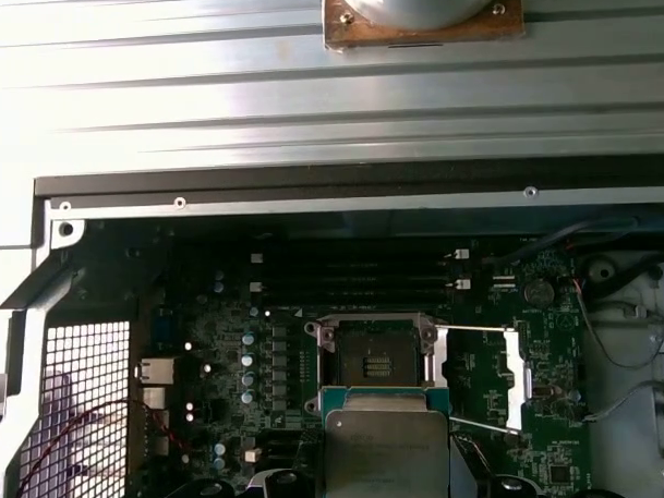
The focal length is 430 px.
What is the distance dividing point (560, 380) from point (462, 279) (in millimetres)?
96

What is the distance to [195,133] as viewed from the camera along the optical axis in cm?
34.8

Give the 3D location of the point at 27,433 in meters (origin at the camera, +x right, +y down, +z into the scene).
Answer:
(-0.131, 0.079, 0.183)

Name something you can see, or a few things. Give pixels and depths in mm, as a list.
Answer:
- cpu cover (481, 378): 298 mm
- green motherboard (226, 360): 313 mm
- thin locking lever (485, 427): 294 mm

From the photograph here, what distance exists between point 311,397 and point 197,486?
21.0 cm

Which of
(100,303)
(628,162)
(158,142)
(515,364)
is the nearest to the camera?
(628,162)

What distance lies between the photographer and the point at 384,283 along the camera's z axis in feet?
1.011

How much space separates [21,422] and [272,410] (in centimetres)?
15.8

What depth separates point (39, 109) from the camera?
1.182 ft

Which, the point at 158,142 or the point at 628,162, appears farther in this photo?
the point at 158,142

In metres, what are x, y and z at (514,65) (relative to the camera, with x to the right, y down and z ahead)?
(0.142, -0.143, 0.337)

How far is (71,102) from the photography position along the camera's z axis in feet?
1.176

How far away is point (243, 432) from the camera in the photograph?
0.307 meters

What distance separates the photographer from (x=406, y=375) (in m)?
0.298

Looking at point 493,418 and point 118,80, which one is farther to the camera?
point 118,80

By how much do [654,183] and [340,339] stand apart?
20.7cm

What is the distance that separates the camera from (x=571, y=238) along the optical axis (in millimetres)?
291

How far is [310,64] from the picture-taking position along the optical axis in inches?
13.65
